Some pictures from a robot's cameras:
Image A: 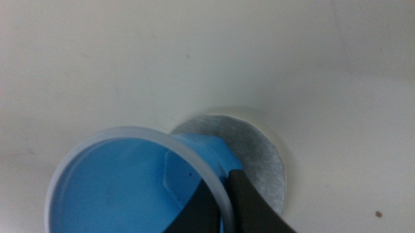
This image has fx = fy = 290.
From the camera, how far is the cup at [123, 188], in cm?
Approx. 16.0 cm
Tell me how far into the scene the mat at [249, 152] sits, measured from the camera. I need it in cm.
Approx. 17.9 cm
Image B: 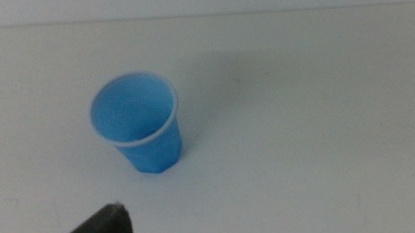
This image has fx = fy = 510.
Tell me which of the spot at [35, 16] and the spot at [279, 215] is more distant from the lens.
The spot at [35, 16]
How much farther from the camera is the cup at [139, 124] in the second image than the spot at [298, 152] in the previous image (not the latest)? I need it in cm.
30.8 cm
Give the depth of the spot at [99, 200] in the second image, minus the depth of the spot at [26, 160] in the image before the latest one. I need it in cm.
24.8 cm
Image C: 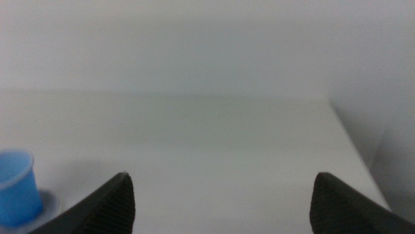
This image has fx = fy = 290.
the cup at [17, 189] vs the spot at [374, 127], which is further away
The spot at [374, 127]
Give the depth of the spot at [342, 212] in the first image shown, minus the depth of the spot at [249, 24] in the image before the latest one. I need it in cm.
-40.0 cm
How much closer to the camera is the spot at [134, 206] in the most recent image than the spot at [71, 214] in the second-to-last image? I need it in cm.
35.3 cm
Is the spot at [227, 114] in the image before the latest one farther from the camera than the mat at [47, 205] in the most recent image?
Yep
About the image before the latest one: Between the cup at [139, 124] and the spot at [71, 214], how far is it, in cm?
Approx. 9.9 cm
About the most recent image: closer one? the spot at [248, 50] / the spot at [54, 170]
The spot at [54, 170]
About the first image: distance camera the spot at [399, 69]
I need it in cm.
Approx. 16.5 cm
